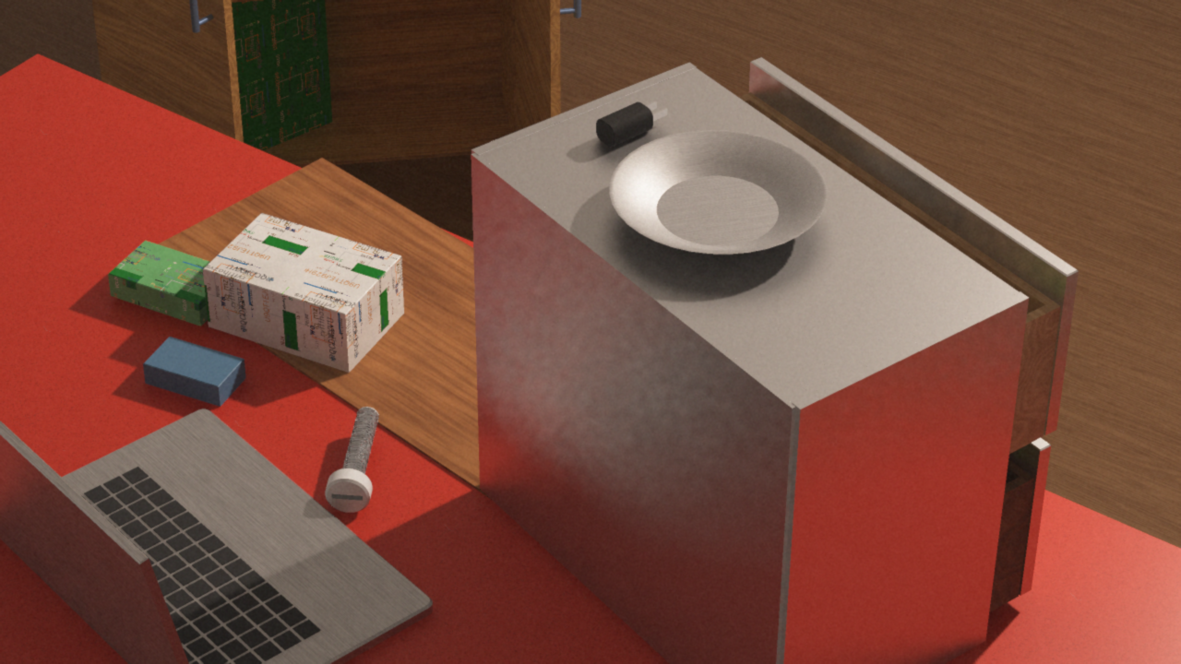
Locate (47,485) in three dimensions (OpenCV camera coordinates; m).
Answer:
(-0.405, 0.115, 2.068)

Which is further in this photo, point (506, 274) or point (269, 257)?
point (269, 257)

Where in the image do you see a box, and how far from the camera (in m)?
(304, 291), 2.470 m

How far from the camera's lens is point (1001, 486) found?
2114mm

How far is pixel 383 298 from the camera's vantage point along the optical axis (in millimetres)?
2505

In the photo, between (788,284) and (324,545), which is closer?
(788,284)

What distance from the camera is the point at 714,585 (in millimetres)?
2087

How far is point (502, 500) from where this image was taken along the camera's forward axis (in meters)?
2.333

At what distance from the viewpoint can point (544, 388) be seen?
86.42 inches

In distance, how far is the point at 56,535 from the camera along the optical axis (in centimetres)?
213.7

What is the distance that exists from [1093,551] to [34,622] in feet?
2.854

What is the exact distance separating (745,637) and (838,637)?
7.0 centimetres

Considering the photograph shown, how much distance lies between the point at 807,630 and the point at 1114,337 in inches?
81.93

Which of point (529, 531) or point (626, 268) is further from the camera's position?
point (529, 531)

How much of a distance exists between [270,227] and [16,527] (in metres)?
0.435

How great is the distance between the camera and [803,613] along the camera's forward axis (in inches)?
80.11

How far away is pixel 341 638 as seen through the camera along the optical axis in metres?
2.201

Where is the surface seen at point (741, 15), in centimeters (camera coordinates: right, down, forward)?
(25.8, -54.1, 474.0)
